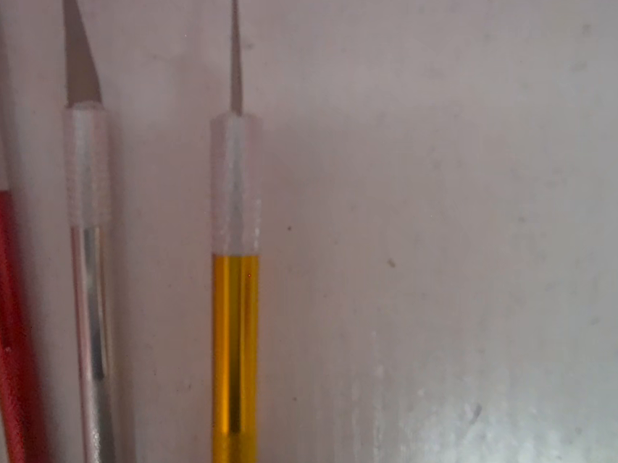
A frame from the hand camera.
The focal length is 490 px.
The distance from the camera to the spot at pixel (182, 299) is 4 inches.
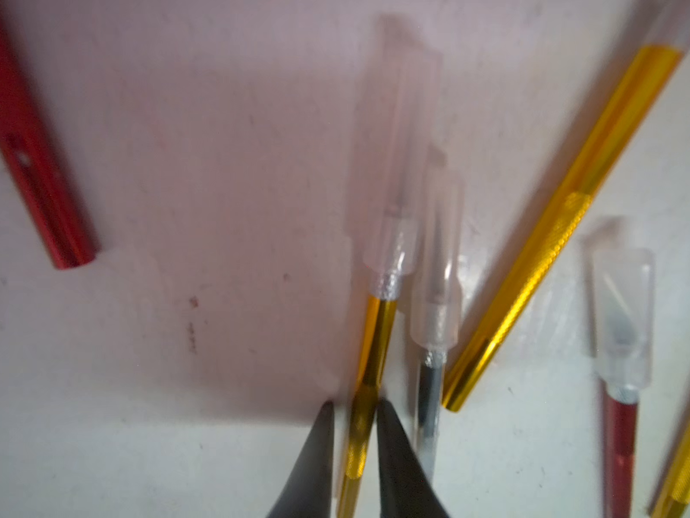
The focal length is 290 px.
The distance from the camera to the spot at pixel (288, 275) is 3 inches.
